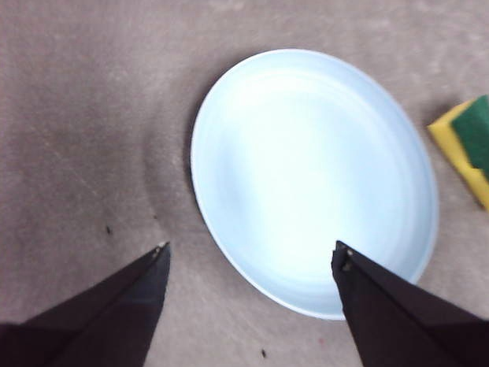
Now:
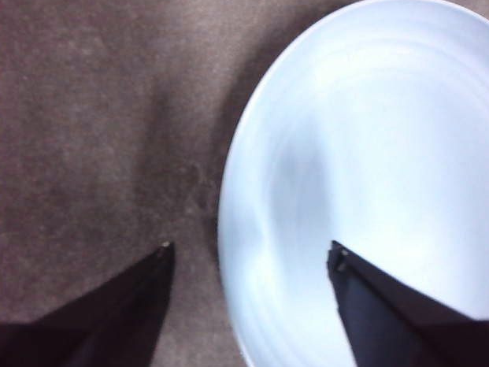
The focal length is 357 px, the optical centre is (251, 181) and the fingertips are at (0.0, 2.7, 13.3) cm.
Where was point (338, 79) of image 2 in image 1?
[253, 101]
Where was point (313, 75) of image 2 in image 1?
[237, 97]
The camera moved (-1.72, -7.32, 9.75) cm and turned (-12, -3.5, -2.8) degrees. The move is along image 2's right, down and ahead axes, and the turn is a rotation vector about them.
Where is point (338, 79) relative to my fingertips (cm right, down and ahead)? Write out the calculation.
Match in image 1: (253, 101)
Lens distortion: small
Corrected for the turn = (253, 101) rotated by (12, 3.5, 2.8) degrees = (282, 18)
Shift in y = 18 − 79 = -61 px
Pixels from centre = 18 − 181 = -163 px
Depth = (focal length × move down − pixels from centre × move ahead) / shift = (357 × (-7.32) − (-163) × 9.75) / (-61) = (-2613.24 − (-1589.25)) / (-61) = -1023.99 / (-61) = 16.8 cm
Right of the camera = (x − centre x) × depth / focal length = (338 − 251) × 16.8 / 357 = 4.1 cm
Down from the camera = (y − centre y) × depth / focal length = (79 − 181) × 16.8 / 357 = -4.8 cm
From the fingertips = (right, down, depth) − fingertips = (4.1, -4.8, 16.8) − (0.0, 2.7, 13.3) = (4.1, -7.5, 3.5) cm
Would closing now pinch that exact spot? no
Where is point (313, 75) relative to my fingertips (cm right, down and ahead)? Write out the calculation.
Match in image 1: (237, 97)
Lens distortion: small
Corrected for the turn = (237, 97) rotated by (12, 3.5, 2.8) degrees = (265, 13)
Shift in y = 13 − 75 = -62 px
Pixels from centre = 13 − 181 = -168 px
Depth = (focal length × move down − pixels from centre × move ahead) / shift = (357 × (-7.32) − (-168) × 9.75) / (-62) = (-2613.24 − (-1638)) / (-62) = -975.24 / (-62) = 15.7 cm
Right of the camera = (x − centre x) × depth / focal length = (313 − 251) × 15.7 / 357 = 2.7 cm
Down from the camera = (y − centre y) × depth / focal length = (75 − 181) × 15.7 / 357 = -4.7 cm
From the fingertips = (right, down, depth) − fingertips = (2.7, -4.7, 15.7) − (0.0, 2.7, 13.3) = (2.7, -7.4, 2.4) cm
Would closing now pinch that exact spot? no
